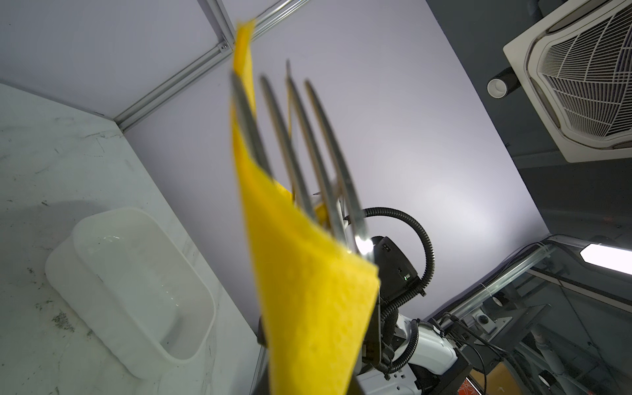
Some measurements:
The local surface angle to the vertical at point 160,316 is 86°.
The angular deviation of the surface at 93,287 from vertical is 11°.
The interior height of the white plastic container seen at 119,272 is 7 cm.
